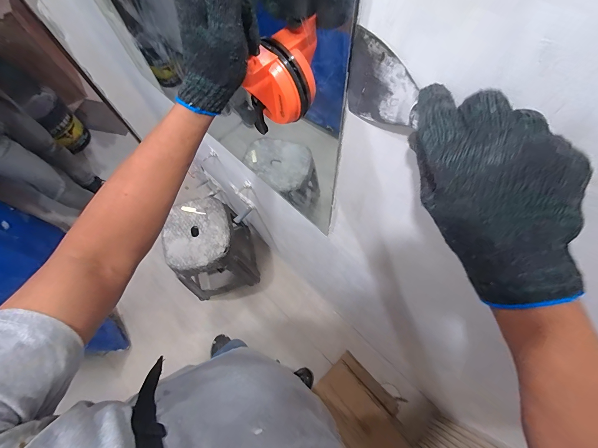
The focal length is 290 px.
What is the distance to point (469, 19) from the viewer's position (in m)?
0.195

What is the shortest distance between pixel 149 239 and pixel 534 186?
0.381 meters

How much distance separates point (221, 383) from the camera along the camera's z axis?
387 mm

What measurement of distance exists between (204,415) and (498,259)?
0.331 m

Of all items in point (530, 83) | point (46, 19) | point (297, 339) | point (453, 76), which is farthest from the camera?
point (297, 339)

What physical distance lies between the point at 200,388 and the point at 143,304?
1.349 m

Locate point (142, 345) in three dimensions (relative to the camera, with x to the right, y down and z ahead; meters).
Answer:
(-0.803, 0.628, 1.467)

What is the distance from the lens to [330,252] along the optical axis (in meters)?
0.810

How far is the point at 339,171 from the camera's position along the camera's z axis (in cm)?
48.0

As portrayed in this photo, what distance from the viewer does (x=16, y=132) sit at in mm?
1186

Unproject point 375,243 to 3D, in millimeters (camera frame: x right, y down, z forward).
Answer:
(153, 40, 577)

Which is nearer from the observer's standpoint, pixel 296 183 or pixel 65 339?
pixel 65 339

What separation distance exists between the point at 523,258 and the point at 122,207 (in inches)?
15.04

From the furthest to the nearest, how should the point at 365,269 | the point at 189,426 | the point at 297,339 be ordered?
the point at 297,339
the point at 365,269
the point at 189,426

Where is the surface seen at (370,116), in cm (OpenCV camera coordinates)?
(8.2, -12.2, 32.6)

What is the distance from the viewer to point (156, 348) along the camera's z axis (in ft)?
4.816

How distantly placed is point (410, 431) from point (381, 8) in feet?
5.033

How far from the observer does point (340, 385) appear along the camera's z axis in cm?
128.2

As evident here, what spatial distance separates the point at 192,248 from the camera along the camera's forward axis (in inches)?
46.69

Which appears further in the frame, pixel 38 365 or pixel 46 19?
pixel 46 19

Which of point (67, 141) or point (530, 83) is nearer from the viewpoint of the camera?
point (530, 83)

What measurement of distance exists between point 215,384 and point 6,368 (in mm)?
221

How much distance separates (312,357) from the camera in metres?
1.386
